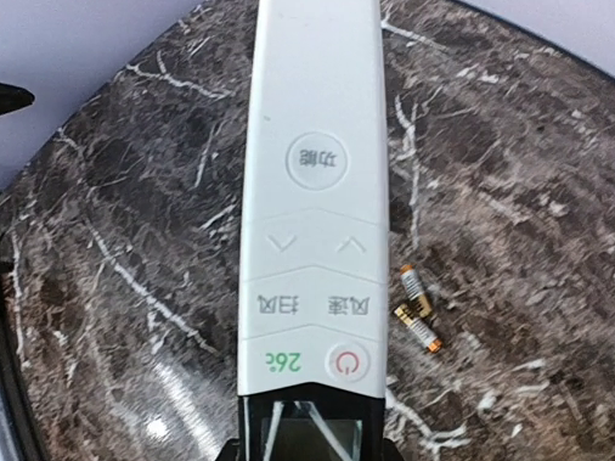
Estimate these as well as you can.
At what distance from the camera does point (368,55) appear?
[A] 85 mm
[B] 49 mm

[A] 85 mm

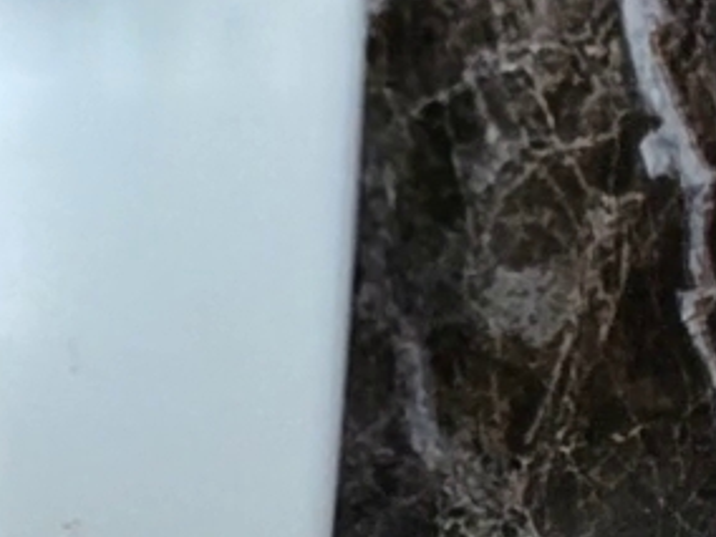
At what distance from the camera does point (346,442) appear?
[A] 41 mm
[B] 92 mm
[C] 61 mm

[B] 92 mm

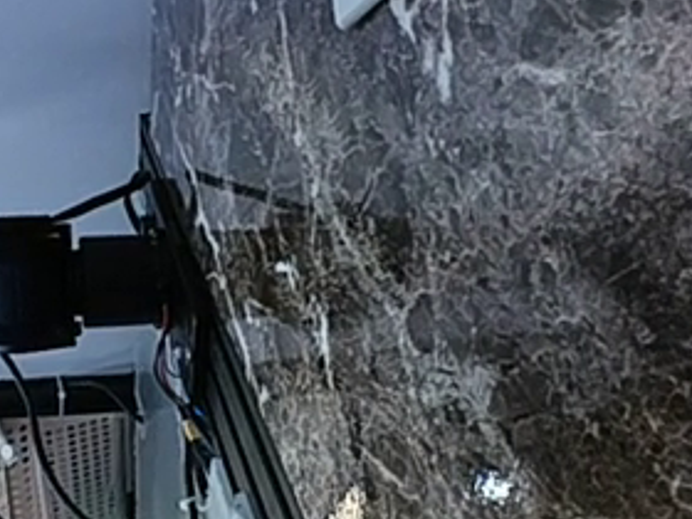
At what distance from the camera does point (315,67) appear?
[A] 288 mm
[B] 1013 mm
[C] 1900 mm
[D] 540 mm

[A] 288 mm

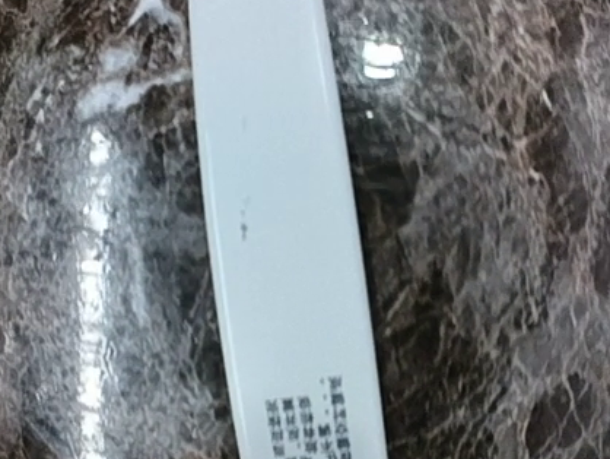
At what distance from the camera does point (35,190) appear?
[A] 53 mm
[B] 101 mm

[B] 101 mm

